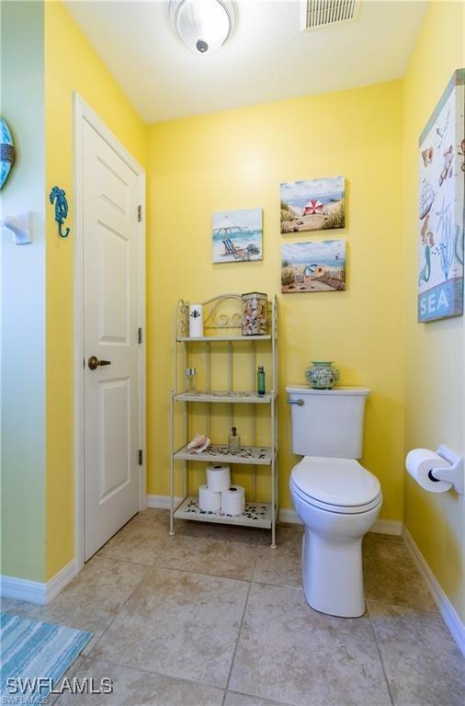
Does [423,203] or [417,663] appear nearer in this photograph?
[417,663]

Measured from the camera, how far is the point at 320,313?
1.70 meters

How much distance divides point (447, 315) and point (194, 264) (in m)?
1.34

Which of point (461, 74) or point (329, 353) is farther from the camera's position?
point (329, 353)

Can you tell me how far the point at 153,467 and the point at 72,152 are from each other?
68.9 inches

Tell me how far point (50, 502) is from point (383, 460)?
64.1 inches

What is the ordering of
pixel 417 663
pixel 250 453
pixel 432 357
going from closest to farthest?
pixel 417 663 → pixel 432 357 → pixel 250 453

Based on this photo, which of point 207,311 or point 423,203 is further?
point 207,311

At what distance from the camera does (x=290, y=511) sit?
68.7 inches

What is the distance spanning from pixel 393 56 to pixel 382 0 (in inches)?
11.2

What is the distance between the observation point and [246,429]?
1.80 metres

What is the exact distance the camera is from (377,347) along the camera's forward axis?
5.42 ft

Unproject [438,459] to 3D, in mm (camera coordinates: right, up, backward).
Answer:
(723, -372, -1057)

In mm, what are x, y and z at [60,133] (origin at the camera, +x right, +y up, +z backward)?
(-718, 914, -1257)

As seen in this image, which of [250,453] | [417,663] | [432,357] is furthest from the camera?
[250,453]

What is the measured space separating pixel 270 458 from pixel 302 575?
50cm

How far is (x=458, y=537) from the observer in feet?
3.44

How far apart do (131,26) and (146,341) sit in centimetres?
152

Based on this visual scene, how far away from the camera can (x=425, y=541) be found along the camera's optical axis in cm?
133

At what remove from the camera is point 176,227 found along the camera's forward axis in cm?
190

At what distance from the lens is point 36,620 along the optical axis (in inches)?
43.7

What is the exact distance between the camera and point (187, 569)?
1.38 meters

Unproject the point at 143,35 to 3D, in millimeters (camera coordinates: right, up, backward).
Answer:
(-412, 1474, -1399)
